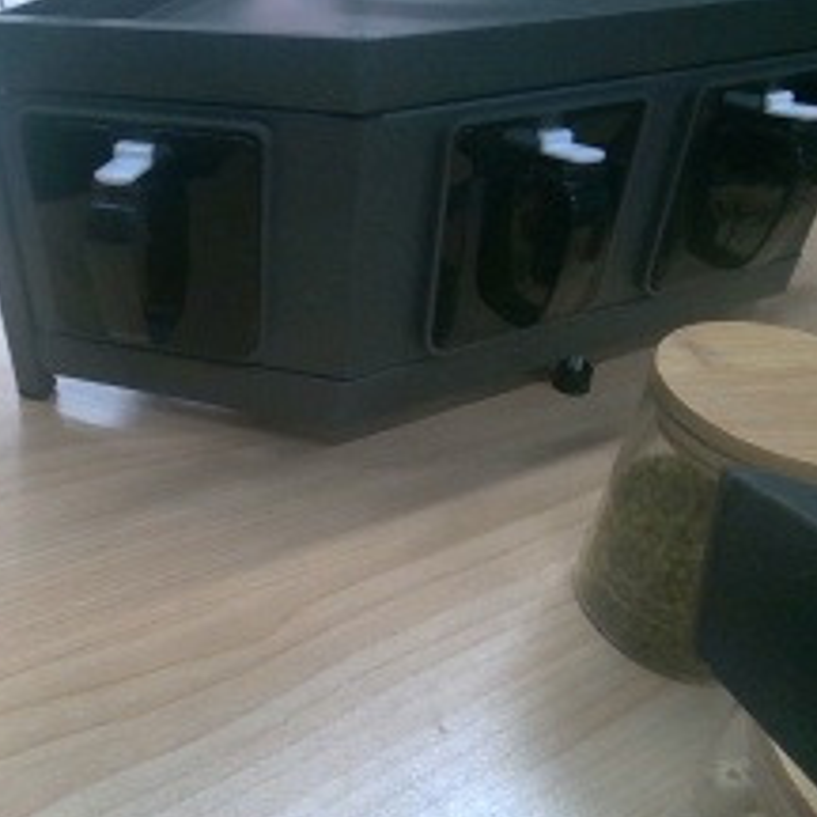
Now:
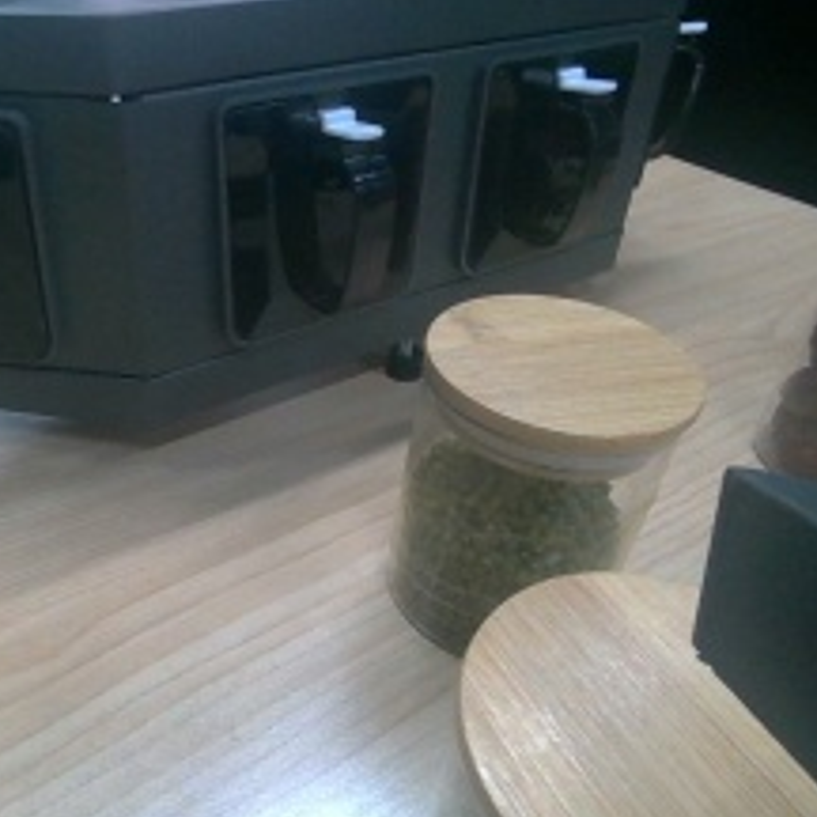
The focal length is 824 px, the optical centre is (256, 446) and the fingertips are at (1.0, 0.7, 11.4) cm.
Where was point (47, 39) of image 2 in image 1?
[300, 59]
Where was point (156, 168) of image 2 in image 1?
[384, 182]
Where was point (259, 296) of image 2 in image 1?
[450, 306]
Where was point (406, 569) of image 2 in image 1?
[604, 581]
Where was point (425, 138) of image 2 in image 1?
[631, 159]
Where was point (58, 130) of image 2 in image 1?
[298, 144]
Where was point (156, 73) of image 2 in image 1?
[398, 93]
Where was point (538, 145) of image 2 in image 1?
[733, 168]
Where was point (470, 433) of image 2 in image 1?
[704, 457]
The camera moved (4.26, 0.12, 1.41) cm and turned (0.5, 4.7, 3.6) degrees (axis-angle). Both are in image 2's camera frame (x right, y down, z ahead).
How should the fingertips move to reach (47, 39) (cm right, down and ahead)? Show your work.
In image 1: (300, 59)
Lens distortion: small
Corrected for the turn = (300, 59) rotated by (-0.5, -4.7, -3.6) degrees = (208, 68)
Parallax in x = 208 - 47 = 161 px
Pixels from centre = 208 - 256 = -48 px
Depth = (focal length * move right - pixels from centre * move ahead) / parallax = (824 * 4.26 - (-48) * 1.41) / 161 = (3510.24 - (-67.68)) / 161 = 3577.92 / 161 = 22.2 cm
Right of the camera: about -5.7 cm
Down from the camera: about -11.1 cm
Offset = (right, down, depth) - fingertips = (-5.7, -11.1, 22.2) - (1.0, 0.7, 11.4) = (-6.7, -11.8, 10.8) cm
Would the fingertips close on that exact spot? no
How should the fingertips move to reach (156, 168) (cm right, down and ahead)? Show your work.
In image 1: (384, 182)
Lens distortion: small
Corrected for the turn = (384, 182) rotated by (-0.5, -4.7, -3.6) degrees = (299, 187)
Parallax in x = 299 - 156 = 143 px
Pixels from centre = 299 - 256 = 43 px
Depth = (focal length * move right - pixels from centre * move ahead) / parallax = (824 * 4.26 - 43 * 1.41) / 143 = (3510.24 - 60.63) / 143 = 3449.61 / 143 = 24.1 cm
Right of the camera = (x - centre x) * depth / focal length = (156 - 256) * 24.1 / 824 = -2.9 cm
Down from the camera = (y - centre y) * depth / focal length = (168 - 446) * 24.1 / 824 = -8.1 cm
Offset = (right, down, depth) - fingertips = (-2.9, -8.1, 24.1) - (1.0, 0.7, 11.4) = (-3.9, -8.8, 12.7) cm
Would the fingertips close on that exact spot? no
